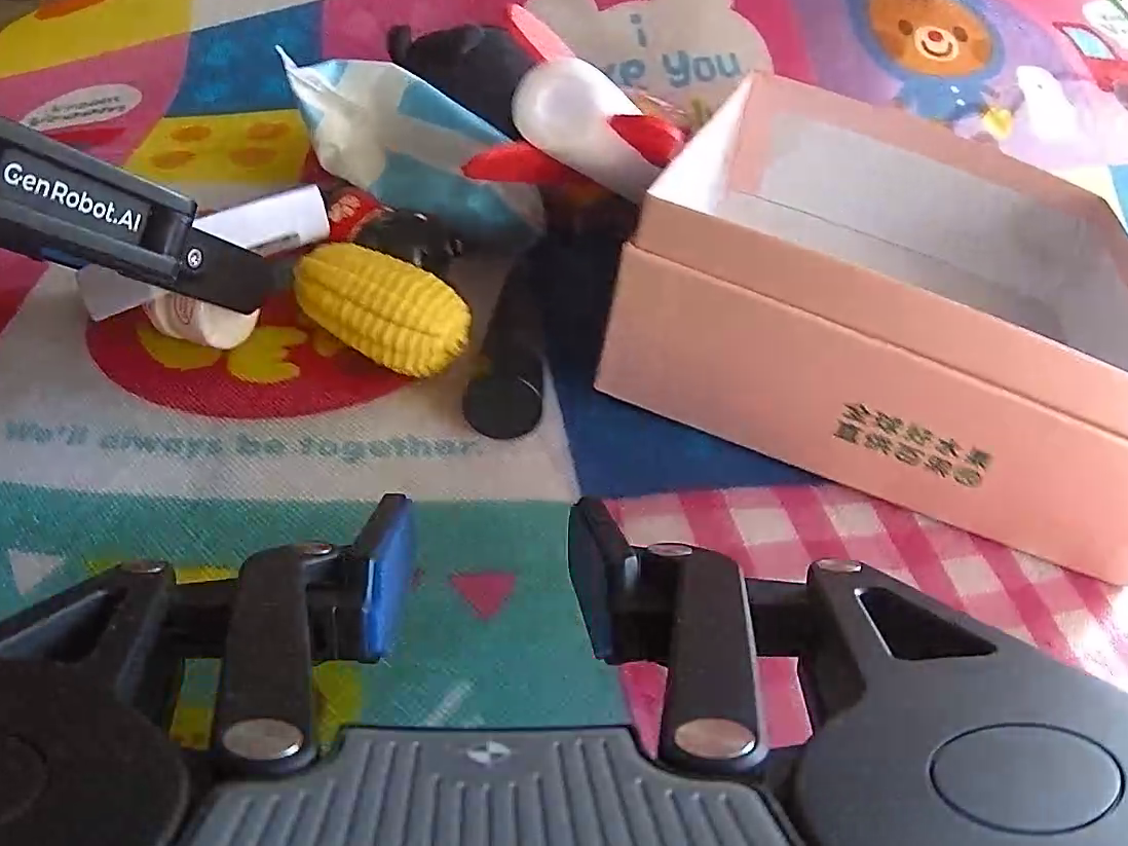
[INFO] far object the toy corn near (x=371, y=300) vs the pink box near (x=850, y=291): toy corn
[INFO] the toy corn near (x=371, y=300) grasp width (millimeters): 30
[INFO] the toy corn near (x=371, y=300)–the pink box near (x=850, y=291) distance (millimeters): 137
